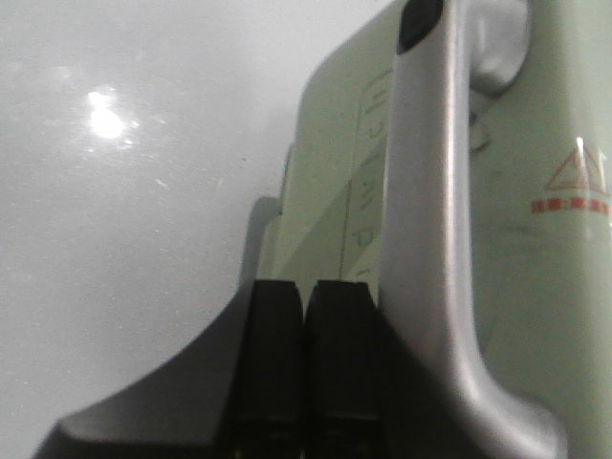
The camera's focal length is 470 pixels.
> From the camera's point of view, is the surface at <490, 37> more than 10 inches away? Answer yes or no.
no
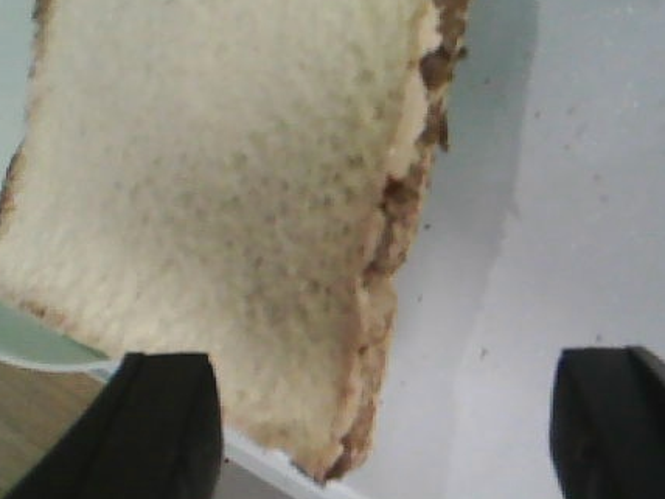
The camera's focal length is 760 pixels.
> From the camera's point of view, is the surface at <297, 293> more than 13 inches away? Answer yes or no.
no
